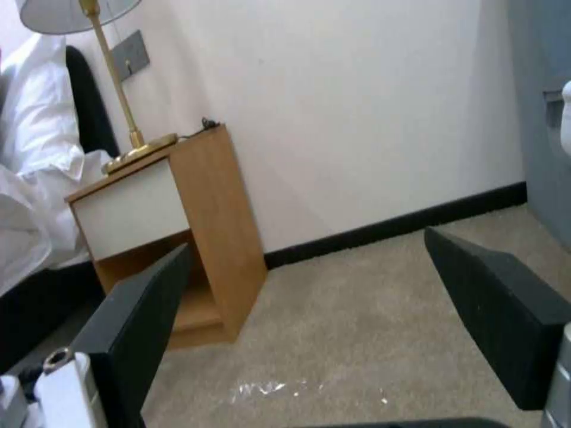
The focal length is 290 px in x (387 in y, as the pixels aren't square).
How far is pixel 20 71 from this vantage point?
0.935 meters

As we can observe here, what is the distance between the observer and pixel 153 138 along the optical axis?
110.0cm

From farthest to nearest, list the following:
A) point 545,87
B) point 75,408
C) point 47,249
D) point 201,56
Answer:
point 201,56, point 47,249, point 545,87, point 75,408

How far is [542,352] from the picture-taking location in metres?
0.073

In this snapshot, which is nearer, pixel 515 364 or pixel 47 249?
pixel 515 364

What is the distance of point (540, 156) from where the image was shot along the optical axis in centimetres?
65.2

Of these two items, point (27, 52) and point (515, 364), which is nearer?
point (515, 364)

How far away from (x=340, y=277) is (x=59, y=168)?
0.916 m

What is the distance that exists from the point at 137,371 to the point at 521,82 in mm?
897

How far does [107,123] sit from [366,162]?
3.180 feet

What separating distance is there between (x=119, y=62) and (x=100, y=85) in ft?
0.385

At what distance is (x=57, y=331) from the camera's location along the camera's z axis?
0.861 metres

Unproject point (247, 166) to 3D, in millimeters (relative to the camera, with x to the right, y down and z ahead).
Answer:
(-130, -115, 1025)

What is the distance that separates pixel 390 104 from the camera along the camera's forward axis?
85.0cm

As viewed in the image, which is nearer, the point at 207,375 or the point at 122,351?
the point at 122,351

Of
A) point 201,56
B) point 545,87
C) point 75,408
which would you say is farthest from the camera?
point 201,56

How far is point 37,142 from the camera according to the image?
93.9cm

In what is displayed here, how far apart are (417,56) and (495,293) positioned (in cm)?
84.2

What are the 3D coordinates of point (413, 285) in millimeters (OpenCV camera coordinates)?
(319, 140, 729)

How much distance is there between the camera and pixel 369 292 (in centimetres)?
77.0

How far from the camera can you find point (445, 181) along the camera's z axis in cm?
86.5

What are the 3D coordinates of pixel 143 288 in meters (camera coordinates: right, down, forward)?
(-0.045, 0.019, 0.092)

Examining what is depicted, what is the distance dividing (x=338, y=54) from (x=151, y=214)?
621 millimetres
